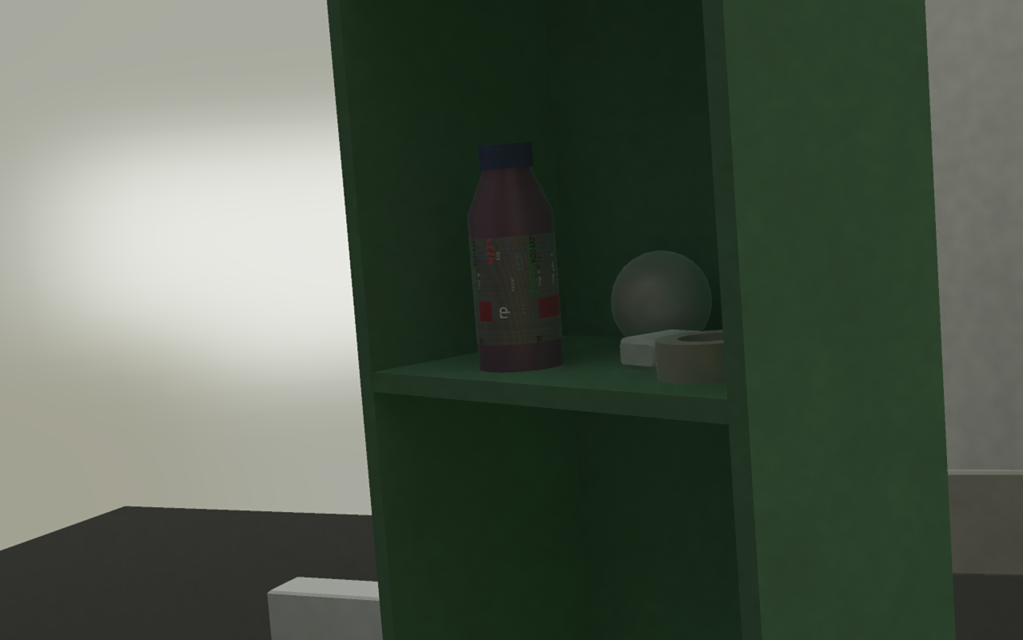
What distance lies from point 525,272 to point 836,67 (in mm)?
201

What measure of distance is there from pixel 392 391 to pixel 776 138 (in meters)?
0.282

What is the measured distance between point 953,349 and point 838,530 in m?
4.753

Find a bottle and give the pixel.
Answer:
(514,265)

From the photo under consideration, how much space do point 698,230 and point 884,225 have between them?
0.531 feet

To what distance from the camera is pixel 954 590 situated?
186.75 inches

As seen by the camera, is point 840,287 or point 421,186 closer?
point 840,287

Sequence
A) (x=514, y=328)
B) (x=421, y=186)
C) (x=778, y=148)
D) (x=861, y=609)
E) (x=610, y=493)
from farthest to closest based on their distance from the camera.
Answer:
(x=610, y=493), (x=421, y=186), (x=514, y=328), (x=861, y=609), (x=778, y=148)

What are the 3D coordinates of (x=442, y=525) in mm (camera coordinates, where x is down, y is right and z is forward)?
(122, -41, 906)

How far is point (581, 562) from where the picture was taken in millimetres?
989

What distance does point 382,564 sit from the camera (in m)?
0.882

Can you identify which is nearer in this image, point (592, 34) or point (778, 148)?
point (778, 148)

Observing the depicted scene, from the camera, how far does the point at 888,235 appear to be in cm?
74.5

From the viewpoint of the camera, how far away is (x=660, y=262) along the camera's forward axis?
2.752ft

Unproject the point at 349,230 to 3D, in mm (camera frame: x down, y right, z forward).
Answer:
(-51, -92, 865)

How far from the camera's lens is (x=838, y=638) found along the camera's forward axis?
28.48 inches

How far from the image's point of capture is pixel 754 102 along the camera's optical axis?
0.670 m

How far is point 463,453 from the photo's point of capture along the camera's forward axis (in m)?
0.916
